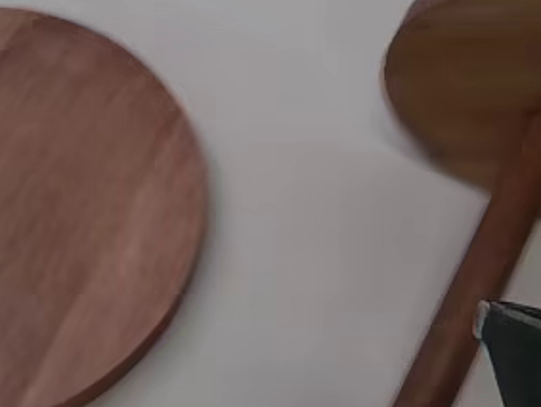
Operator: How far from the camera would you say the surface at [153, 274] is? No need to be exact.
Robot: 21 centimeters
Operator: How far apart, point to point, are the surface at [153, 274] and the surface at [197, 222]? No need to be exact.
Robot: 2 centimeters
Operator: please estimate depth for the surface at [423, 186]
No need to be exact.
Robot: 25 centimeters
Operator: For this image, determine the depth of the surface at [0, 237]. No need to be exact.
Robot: 21 centimeters
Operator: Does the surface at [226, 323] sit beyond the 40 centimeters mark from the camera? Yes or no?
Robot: no
